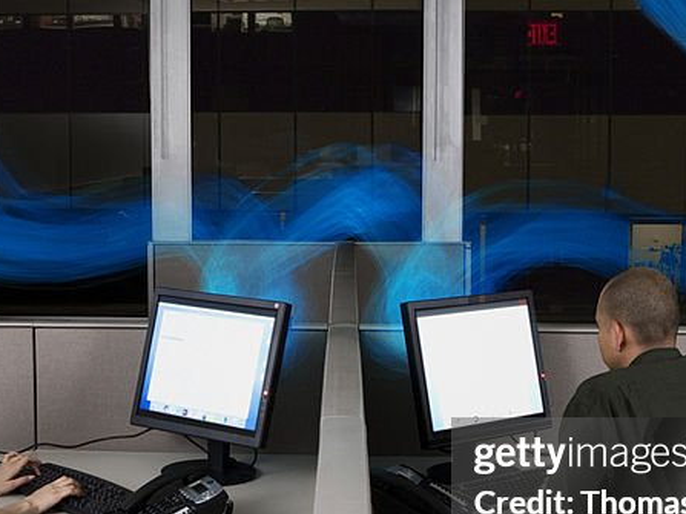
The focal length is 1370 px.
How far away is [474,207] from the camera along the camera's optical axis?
6.75m

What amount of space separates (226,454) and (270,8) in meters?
4.31

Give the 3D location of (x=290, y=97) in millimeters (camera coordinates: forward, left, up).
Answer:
(6795, 259, 788)

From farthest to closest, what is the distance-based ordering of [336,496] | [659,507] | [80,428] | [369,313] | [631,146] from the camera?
[631,146] → [369,313] → [80,428] → [659,507] → [336,496]

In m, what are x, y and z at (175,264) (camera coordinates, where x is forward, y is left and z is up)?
(4.83, 0.59, -0.03)

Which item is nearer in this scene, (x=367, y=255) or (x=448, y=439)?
(x=448, y=439)

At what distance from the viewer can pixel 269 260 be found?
195 inches

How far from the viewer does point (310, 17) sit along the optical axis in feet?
22.3

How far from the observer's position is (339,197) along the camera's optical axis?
6798mm

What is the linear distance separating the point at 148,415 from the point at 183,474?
1.01ft

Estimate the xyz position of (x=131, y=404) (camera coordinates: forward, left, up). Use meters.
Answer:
(2.97, 0.46, -0.32)

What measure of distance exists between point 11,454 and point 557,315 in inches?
172

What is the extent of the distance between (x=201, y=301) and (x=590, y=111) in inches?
173

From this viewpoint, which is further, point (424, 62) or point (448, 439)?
point (424, 62)

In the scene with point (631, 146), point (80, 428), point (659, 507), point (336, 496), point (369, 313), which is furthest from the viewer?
point (631, 146)

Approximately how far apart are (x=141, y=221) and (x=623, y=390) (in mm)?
4680

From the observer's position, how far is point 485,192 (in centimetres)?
676

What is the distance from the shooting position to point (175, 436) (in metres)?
2.98

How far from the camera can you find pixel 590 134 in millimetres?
6755

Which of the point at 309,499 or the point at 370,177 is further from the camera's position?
the point at 370,177

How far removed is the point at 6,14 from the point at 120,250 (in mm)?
1300

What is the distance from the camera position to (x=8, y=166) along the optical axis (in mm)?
6800

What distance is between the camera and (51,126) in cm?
679
